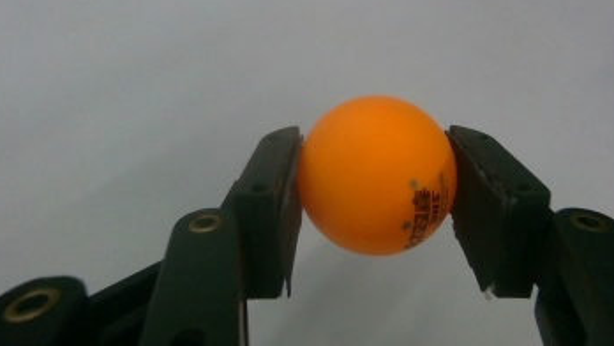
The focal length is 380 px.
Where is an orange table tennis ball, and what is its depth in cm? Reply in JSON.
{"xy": [376, 165], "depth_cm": 7.0}
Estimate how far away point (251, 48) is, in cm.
21.2
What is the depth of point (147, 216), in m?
0.158
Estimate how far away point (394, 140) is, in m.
0.071
